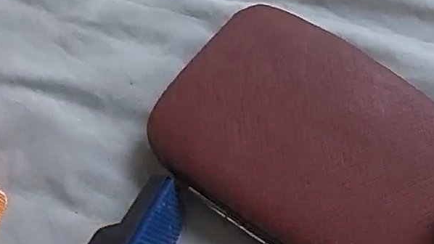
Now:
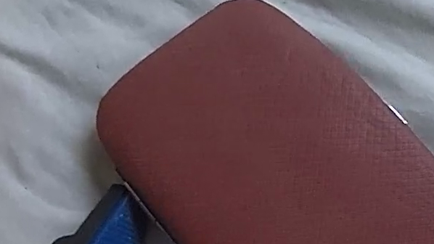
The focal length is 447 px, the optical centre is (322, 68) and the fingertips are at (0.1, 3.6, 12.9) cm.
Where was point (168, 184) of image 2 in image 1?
[234, 174]
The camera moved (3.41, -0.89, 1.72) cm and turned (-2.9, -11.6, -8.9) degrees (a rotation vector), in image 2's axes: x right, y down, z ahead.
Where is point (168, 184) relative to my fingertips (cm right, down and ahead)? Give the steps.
In image 1: (234, 174)
Lens distortion: large, but it mostly cancels out here
Corrected for the turn = (234, 174) rotated by (2.9, 11.6, 8.9) degrees = (313, 141)
Shift in x = 313 − 168 = 145 px
Pixels from centre = 313 − 322 = -9 px
Depth = (focal length × move right − pixels from centre × move ahead) ÷ shift = (447 × 3.41 − (-9) × 1.72) ÷ 145 = (1524.27 − (-15.48)) ÷ 145 = 1539.75 ÷ 145 = 10.6 cm
Right of the camera ≈ -3.9 cm
Down from the camera ≈ 3.0 cm
Offset = (right, down, depth) − fingertips = (-3.9, 3.0, 10.6) − (0.1, 3.6, 12.9) = (-4.0, -0.6, -2.3) cm
Between the fingers? maybe
